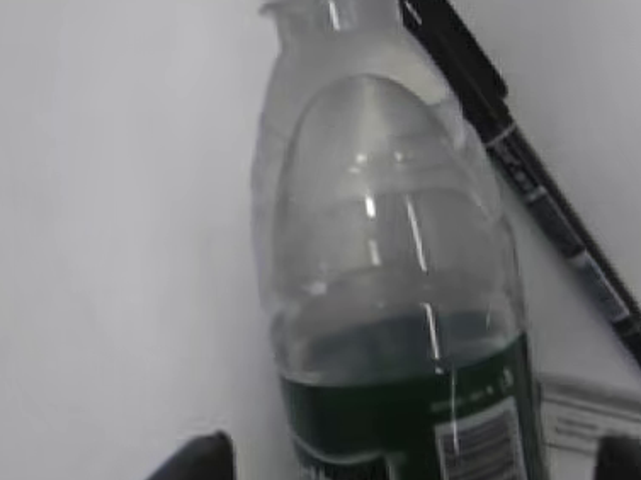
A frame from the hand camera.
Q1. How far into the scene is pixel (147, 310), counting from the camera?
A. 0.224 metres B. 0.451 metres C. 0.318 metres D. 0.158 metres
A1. A

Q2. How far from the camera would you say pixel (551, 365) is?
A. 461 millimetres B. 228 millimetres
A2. B

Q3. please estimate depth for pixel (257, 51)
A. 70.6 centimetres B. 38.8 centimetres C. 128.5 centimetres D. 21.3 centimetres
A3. D

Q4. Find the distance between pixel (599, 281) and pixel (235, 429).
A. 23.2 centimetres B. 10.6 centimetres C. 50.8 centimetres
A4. B

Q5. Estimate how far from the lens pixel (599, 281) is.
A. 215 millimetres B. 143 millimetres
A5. A

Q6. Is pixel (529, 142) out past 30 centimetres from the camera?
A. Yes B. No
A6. B

